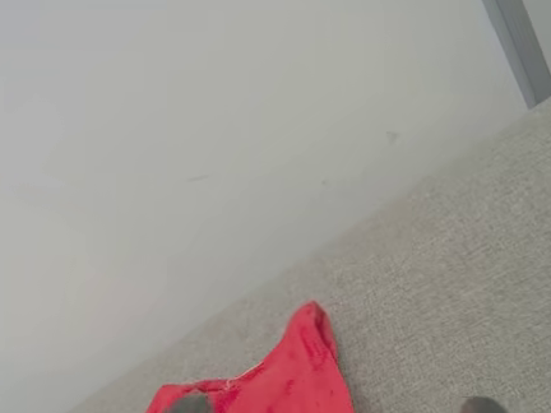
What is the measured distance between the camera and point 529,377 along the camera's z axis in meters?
0.200

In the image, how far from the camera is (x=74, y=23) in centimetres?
46.8

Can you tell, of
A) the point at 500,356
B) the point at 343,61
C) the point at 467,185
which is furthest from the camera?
the point at 343,61

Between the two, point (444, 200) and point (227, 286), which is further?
point (227, 286)

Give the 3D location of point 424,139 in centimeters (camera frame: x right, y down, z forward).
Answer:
(12.5, -5.5, 53.1)

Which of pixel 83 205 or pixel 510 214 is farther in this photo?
pixel 83 205

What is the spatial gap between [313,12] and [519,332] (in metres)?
0.326

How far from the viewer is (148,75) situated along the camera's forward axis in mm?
489

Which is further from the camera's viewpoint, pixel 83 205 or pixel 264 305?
pixel 83 205

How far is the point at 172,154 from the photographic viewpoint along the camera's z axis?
0.517 metres

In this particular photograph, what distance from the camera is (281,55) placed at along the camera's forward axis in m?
0.493

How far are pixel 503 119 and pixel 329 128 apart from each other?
14.8 centimetres

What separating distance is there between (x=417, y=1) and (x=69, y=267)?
353 millimetres

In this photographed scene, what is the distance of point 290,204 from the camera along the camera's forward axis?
0.546 meters

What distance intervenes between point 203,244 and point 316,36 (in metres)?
0.195

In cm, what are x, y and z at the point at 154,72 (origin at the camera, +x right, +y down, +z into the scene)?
(-8.6, -9.6, 48.8)

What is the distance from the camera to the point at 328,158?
53.2 centimetres

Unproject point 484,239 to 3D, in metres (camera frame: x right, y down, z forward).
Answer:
(0.093, 0.014, 0.272)

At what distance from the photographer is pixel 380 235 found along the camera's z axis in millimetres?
330

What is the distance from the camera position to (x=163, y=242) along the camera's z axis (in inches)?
21.65

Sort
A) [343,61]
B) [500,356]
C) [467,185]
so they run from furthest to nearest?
1. [343,61]
2. [467,185]
3. [500,356]

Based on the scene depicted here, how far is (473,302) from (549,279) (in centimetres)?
3.1

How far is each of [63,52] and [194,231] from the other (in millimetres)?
168
